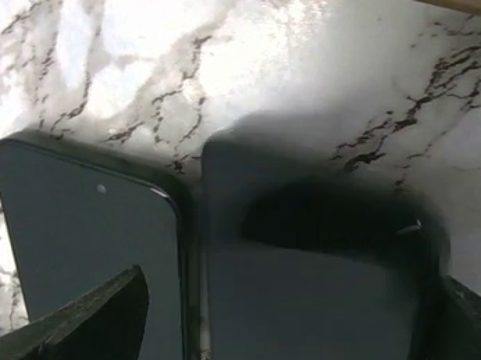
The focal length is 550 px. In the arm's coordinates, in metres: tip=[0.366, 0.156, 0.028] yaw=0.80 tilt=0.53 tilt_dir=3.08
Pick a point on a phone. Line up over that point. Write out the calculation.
Phone: pixel (323, 260)
Going straight down, the gripper lands at: (289, 272)
Error right in the picture ≈ 0.010 m
Error up in the picture ≈ 0.007 m
Picture right, in the arm's axes = (cos(yaw), sin(yaw)) = (cos(0.80), sin(0.80)) = (0.697, 0.717)
Picture up, in the arm's axes = (-sin(yaw), cos(yaw)) = (-0.717, 0.697)
Move = error right × picture right + error up × picture up = 0.010 × (0.697, 0.717) + 0.007 × (-0.717, 0.697) = (0.002, 0.012) m
New position = tip + move = (0.366, 0.156) + (0.002, 0.012) = (0.368, 0.168) m
Distance to move = √(0.002² + 0.012²) = 0.012 m
Already lined up (within 0.02 m)? 0.012 < 0.02, so yes
